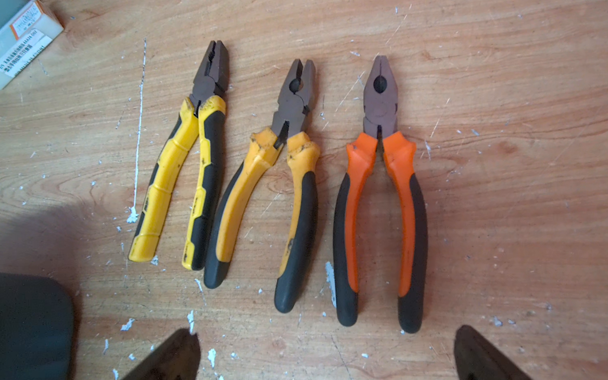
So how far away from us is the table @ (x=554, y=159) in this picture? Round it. about 15cm
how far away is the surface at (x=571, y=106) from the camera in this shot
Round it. about 16cm
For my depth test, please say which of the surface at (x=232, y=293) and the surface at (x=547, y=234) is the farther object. the surface at (x=232, y=293)
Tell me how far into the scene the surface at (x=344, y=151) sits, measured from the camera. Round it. about 20cm
